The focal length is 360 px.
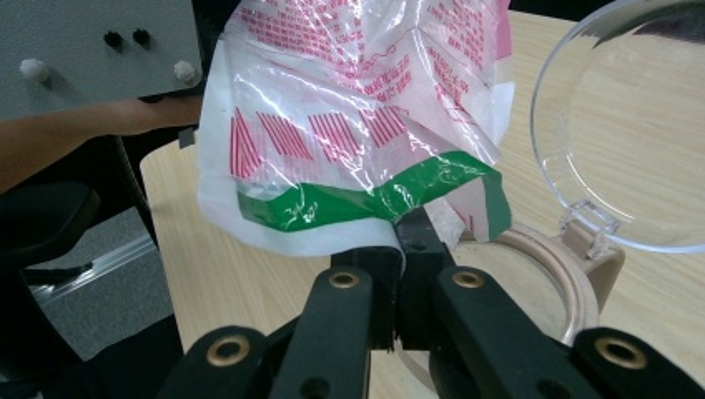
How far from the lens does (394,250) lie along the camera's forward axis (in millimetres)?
79

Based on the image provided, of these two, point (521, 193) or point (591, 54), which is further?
point (521, 193)

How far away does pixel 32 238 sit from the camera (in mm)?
287

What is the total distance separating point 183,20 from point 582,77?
14.0 centimetres

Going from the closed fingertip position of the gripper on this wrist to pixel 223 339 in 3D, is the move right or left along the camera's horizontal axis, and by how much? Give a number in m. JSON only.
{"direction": "left", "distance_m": 0.030}

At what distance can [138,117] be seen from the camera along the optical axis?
173 mm

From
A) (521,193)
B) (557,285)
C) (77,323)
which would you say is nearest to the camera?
(557,285)

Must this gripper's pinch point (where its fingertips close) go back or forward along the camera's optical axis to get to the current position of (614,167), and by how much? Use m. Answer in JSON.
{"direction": "forward", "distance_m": 0.027}

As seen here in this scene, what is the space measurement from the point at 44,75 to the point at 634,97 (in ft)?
0.61

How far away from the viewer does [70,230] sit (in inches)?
11.74

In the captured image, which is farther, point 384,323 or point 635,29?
point 635,29

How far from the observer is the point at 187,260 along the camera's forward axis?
0.32m

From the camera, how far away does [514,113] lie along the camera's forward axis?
37.5 centimetres

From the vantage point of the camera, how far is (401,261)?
7.9 cm

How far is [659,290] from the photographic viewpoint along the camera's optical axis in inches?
8.61

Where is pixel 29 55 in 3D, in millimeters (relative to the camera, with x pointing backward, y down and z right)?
(-93, -37, -83)

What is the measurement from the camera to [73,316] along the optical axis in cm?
111.7

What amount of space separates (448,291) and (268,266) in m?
0.25

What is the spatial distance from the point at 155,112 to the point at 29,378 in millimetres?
391

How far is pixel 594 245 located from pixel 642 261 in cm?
13.6

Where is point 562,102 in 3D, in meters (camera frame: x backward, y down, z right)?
(-0.143, -0.038, 0.084)

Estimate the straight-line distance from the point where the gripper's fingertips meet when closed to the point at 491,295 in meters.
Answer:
0.05

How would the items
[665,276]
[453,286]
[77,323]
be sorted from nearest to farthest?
[453,286] → [665,276] → [77,323]

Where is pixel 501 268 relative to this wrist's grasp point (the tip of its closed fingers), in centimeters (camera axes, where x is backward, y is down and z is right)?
(-4.9, 2.5, 5.8)

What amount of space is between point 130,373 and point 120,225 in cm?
123.4

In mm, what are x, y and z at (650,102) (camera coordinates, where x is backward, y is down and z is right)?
(-128, -34, 106)

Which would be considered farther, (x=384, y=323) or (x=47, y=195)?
(x=47, y=195)
